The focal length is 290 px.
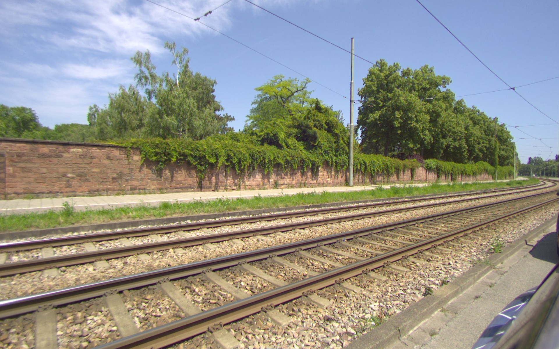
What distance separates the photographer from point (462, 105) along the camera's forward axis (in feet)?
173

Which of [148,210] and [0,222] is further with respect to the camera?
[148,210]

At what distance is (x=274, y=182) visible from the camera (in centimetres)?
1825

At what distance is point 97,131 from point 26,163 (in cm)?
4937

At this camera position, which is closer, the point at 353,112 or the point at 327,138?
the point at 327,138

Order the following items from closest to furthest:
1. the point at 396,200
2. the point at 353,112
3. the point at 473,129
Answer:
the point at 396,200 < the point at 353,112 < the point at 473,129

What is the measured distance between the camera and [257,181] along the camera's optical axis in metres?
17.4

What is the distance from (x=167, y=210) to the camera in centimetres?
840

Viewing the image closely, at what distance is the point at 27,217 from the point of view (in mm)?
6697

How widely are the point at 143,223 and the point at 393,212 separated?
8.50 meters

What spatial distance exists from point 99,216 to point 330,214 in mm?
7288

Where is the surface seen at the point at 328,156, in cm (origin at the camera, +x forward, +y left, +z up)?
(2165, -396, 108)

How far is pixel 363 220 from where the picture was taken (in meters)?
9.27

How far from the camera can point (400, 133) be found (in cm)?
3960

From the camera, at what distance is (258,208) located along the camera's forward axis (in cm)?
992

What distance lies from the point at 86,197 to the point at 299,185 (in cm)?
1240

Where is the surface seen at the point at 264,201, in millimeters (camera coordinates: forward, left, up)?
(10613, 425, -1093)

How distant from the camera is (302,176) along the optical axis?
20.1m

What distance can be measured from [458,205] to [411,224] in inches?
267

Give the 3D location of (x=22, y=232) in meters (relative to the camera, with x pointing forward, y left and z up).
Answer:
(5.98, 5.23, -1.22)

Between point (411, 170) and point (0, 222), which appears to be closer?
point (0, 222)

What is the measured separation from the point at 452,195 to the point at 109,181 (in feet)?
64.4

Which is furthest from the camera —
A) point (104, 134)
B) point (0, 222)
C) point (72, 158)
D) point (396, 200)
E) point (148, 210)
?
point (104, 134)
